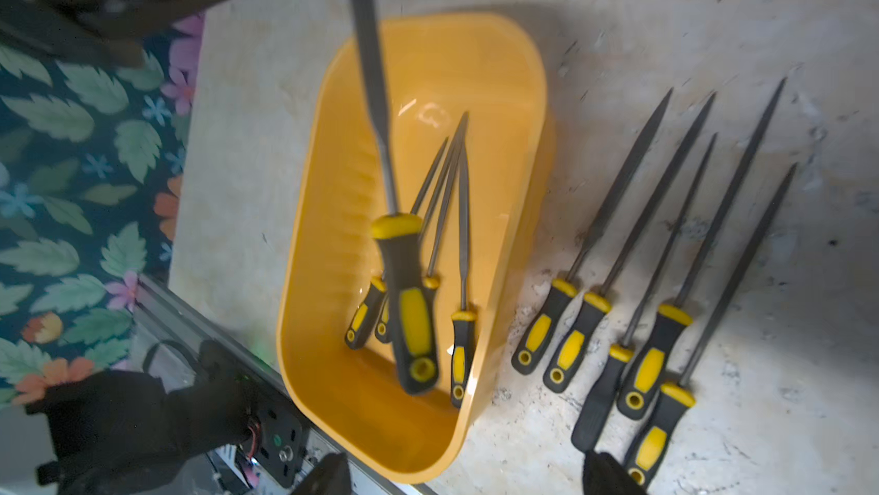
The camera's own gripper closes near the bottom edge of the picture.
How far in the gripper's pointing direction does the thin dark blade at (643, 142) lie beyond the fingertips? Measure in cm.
14.8 centimeters
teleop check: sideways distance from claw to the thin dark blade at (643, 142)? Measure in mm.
right by 103 millimeters
